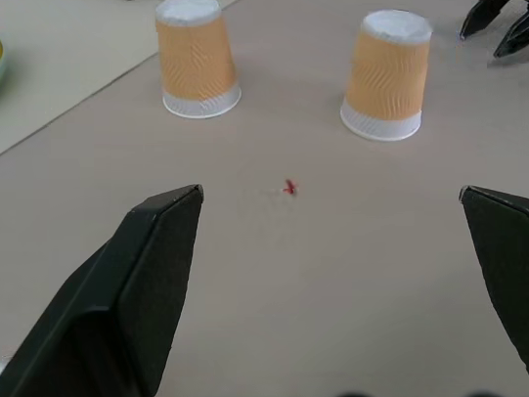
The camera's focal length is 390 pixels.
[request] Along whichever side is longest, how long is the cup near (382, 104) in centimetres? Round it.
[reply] 10
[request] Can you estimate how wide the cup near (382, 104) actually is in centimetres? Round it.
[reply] 6
